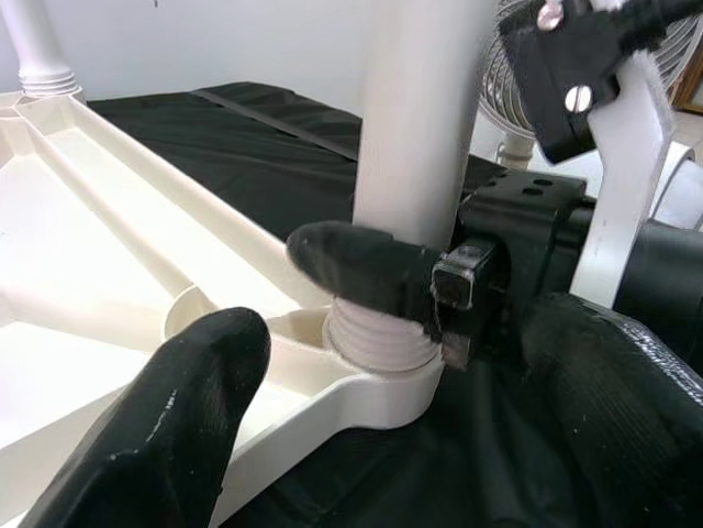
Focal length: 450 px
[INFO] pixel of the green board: Not found.
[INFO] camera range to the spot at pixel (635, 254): 4.2 in.
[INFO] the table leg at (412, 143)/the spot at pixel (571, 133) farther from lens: The table leg at (412, 143).
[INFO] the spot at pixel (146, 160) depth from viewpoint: 11.3 in.
